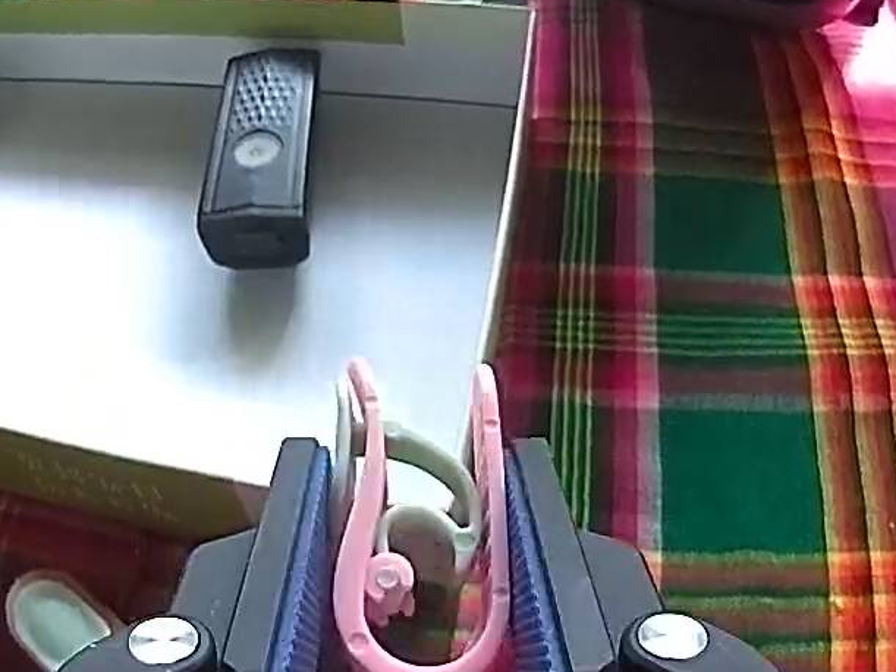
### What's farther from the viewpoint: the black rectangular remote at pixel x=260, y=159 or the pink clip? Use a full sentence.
Of the black rectangular remote at pixel x=260, y=159 and the pink clip, the one sitting further away is the black rectangular remote.

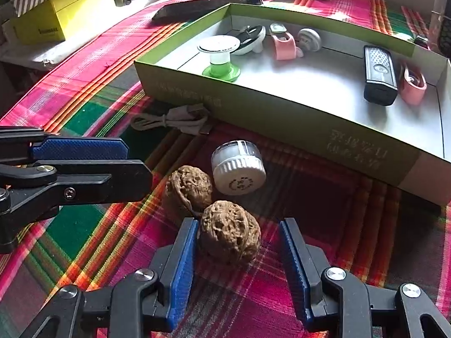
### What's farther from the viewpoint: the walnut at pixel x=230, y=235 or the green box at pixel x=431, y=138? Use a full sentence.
Of the walnut at pixel x=230, y=235 and the green box at pixel x=431, y=138, the one sitting further away is the green box.

